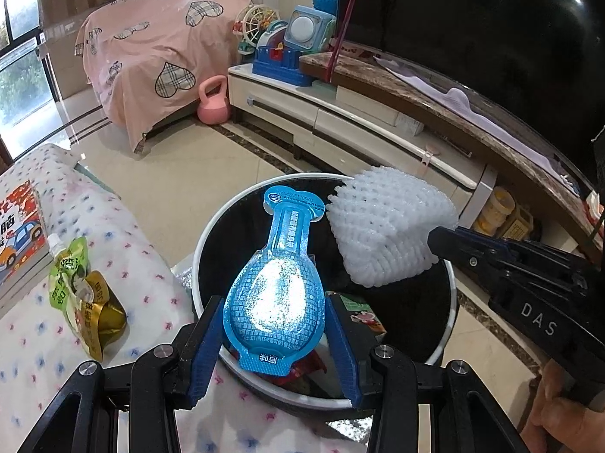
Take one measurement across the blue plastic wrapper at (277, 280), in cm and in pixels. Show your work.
Real span: about 3.8 cm
Edges: (241, 271), (323, 293)
Span in the image = sqrt((323 - 241)^2 + (293 - 271)^2) = 85 px
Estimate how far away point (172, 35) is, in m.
0.950
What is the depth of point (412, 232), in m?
0.131
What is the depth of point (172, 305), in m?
0.191
